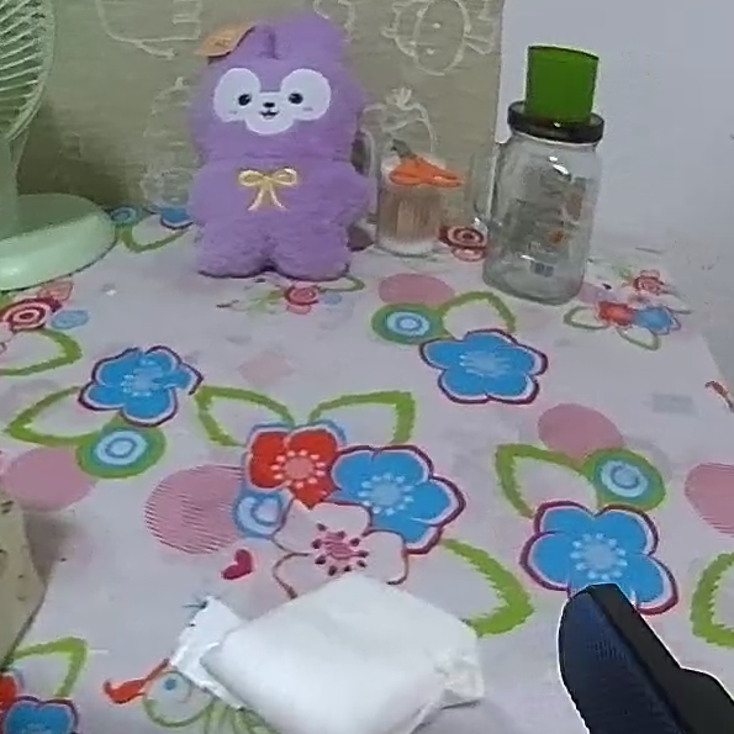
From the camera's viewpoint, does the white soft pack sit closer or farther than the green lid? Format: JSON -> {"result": "closer"}
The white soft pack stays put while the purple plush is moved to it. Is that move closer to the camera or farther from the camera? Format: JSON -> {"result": "closer"}
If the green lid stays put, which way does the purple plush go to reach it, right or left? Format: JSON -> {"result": "right"}
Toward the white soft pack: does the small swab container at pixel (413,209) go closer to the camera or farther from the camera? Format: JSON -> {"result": "closer"}
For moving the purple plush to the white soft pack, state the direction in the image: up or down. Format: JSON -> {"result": "down"}
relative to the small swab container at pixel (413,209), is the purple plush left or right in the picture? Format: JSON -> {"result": "left"}
